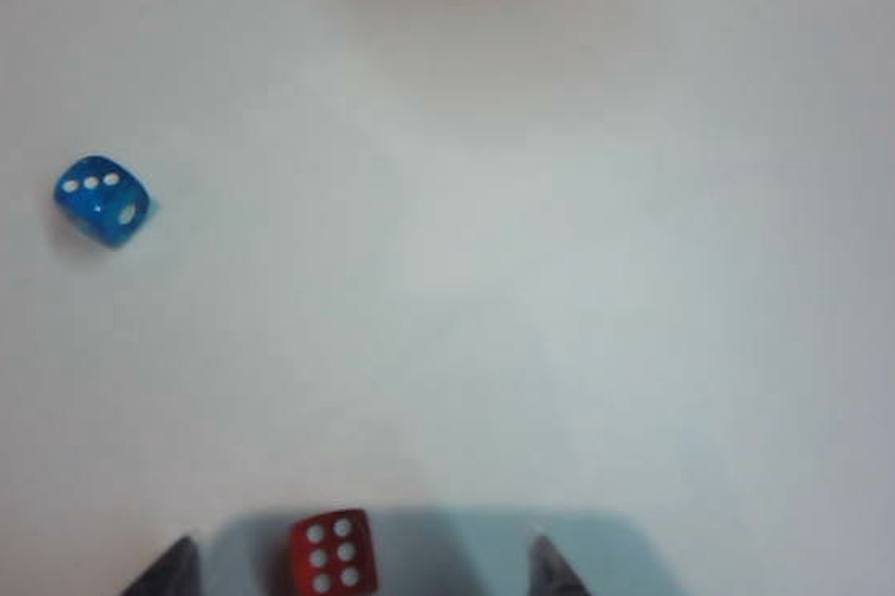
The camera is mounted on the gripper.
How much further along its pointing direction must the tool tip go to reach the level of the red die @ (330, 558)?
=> About 0.5 centimetres
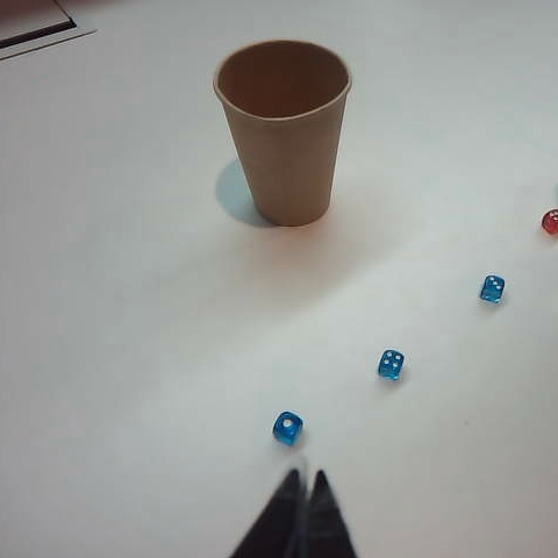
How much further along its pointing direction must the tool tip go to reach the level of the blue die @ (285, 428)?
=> About 12.5 centimetres
